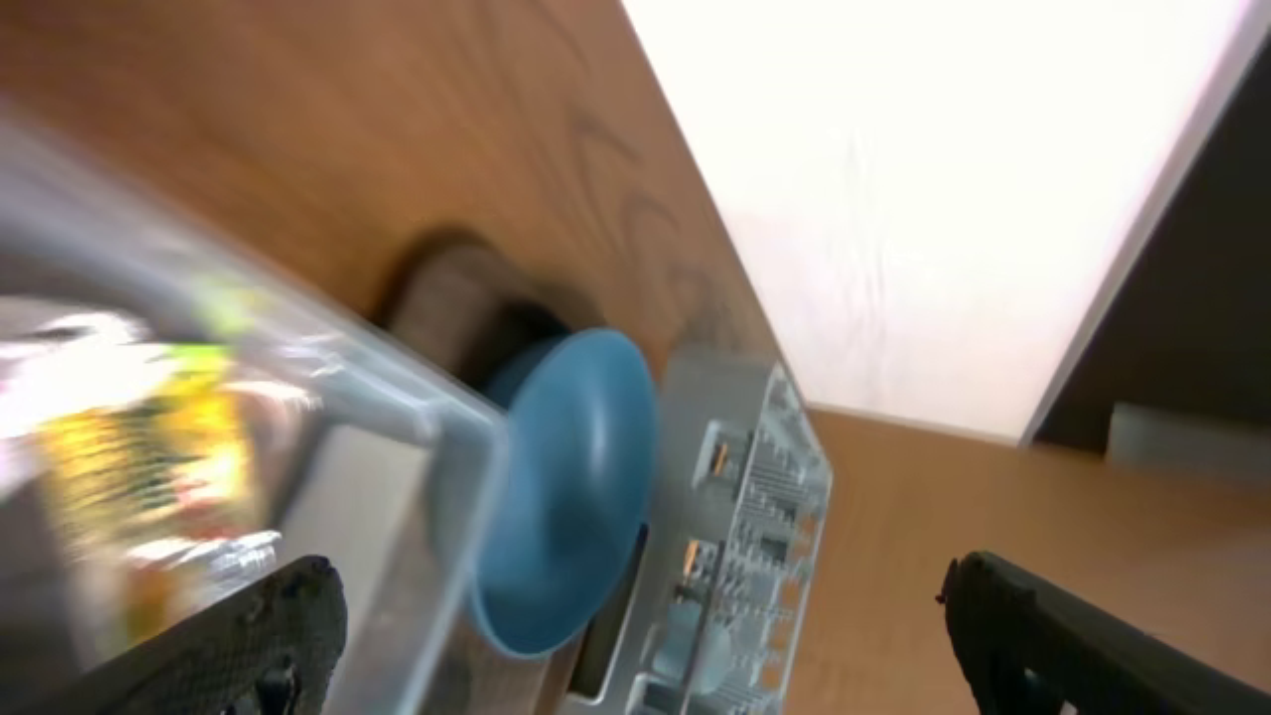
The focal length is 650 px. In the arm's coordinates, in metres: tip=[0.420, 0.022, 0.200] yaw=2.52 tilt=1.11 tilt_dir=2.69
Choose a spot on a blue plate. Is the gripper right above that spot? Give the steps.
Blue plate: at (570, 390)
Spot straight below the gripper: (55, 393)
Offset right in the image ≈ 0.279 m
Offset up in the image ≈ -0.092 m
Image right, in the arm's axes = (cos(yaw), sin(yaw)) = (cos(2.52), sin(2.52)) = (-0.813, 0.582)
Image up, in the arm's axes = (-sin(yaw), cos(yaw)) = (-0.582, -0.813)
Move = offset right × image right + offset up × image up = 0.279 × (-0.813, 0.582) + (-0.092) × (-0.582, -0.813) = (-0.173, 0.237) m
Goal = tip + move = (0.420, 0.022) + (-0.173, 0.237) = (0.247, 0.259) m
Distance to move = √((-0.173)² + 0.237²) = 0.293 m
Lined up (within 0.02 m)? 0.293 ≥ 0.02, so no
